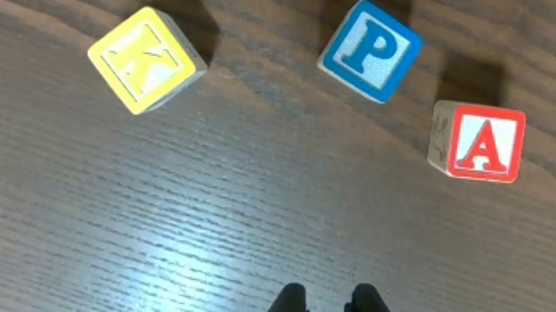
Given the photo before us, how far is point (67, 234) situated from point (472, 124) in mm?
180

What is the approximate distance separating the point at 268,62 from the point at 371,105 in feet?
0.16

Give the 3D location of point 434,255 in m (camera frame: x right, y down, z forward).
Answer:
(0.073, 0.046, 0.238)

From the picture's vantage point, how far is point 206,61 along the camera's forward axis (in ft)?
0.74

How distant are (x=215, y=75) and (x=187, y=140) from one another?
31 millimetres

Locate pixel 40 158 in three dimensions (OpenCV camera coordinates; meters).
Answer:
(-0.102, 0.001, 0.234)

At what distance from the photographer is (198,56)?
0.21 meters

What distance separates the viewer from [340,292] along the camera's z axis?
24.1 cm

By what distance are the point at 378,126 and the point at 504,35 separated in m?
0.07

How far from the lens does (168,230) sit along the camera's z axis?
23.8cm

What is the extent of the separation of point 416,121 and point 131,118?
0.12 m

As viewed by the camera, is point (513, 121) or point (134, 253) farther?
point (134, 253)

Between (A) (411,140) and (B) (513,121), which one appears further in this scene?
(A) (411,140)

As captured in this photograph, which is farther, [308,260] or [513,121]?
[308,260]

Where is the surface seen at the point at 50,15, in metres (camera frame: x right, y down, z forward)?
(-0.096, -0.060, 0.224)

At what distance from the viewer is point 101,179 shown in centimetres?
23.5

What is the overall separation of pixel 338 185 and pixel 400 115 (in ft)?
0.14

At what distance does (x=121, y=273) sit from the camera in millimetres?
242

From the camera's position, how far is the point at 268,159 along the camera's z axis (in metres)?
0.23

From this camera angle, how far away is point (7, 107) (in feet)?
0.76

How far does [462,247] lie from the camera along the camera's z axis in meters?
0.24
